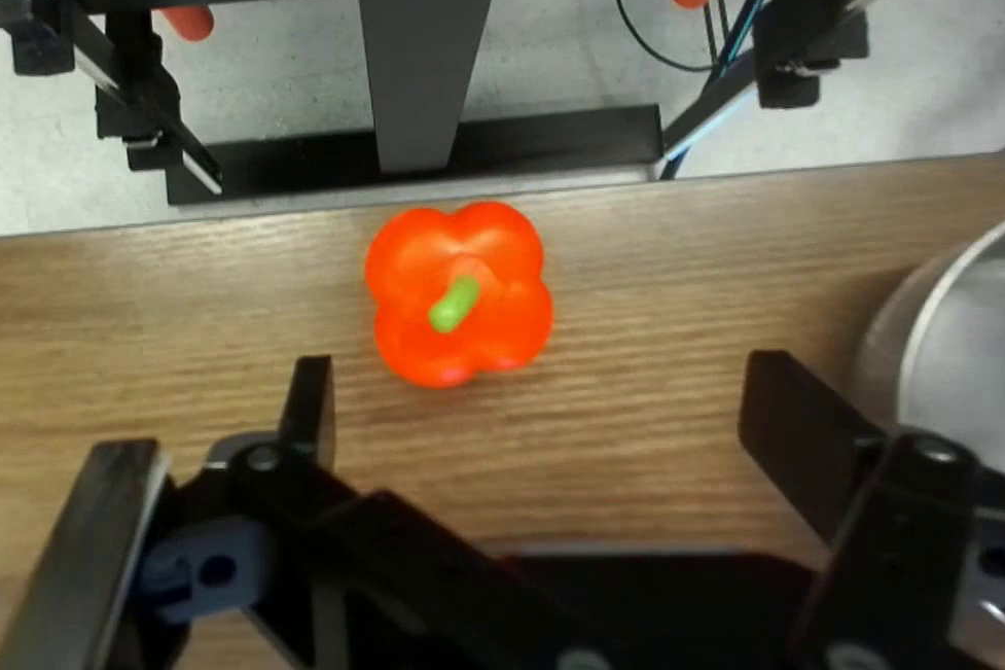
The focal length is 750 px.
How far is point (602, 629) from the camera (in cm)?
7.7
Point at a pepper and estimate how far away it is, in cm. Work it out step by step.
Position in the image: (454, 265)
Endpoints: (377, 306), (541, 280)
Span in the image = √((541 − 377)² + (306 − 280)²) = 166 px
Physical span ≈ 4.7 cm
Distance from the camera = focal length × physical span / span in the image = 750 × 4.7 / 166 = 21.2 cm
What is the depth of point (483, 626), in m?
0.077
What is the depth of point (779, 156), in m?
0.945
